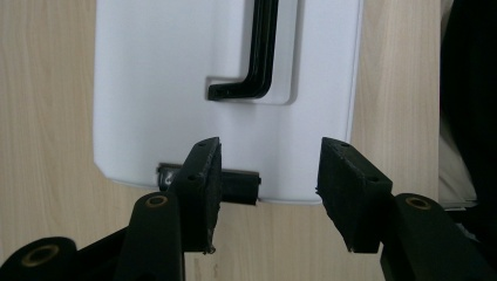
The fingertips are 7.7 in off the tabletop.
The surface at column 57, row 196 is 0.0 in above the tabletop.
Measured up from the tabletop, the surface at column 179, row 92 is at 5.7 in.
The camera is 12.1 in above the tabletop.
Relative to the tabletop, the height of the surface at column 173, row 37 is 5.7 in.
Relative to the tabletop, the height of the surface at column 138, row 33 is 5.8 in.
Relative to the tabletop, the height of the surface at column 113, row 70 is 5.8 in.
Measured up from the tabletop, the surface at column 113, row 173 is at 5.7 in.
